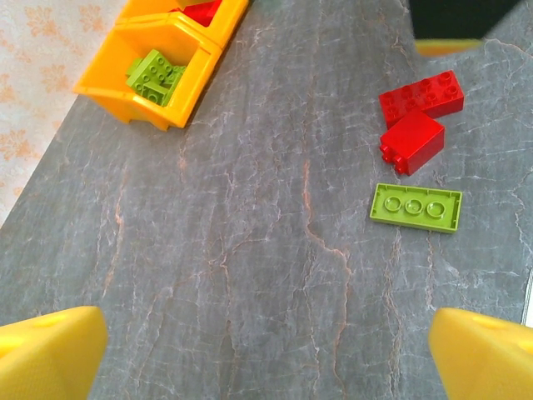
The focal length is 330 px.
1. I'm wondering whether the lime green lego at (x=405, y=206) is less wide than 70 millimeters.
yes
2. I want to know how far the lime green lego at (x=405, y=206) is from the camera. In millimeters, please.
264 millimeters
